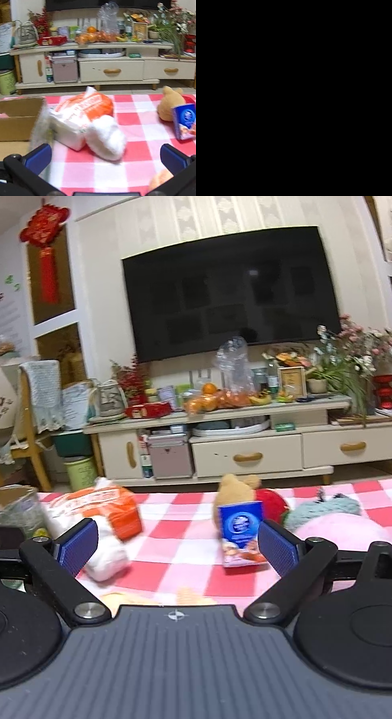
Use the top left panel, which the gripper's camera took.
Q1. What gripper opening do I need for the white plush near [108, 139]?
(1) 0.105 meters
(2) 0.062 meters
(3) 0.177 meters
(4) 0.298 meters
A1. 2

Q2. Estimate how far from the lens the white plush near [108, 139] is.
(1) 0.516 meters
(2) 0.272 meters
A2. 2

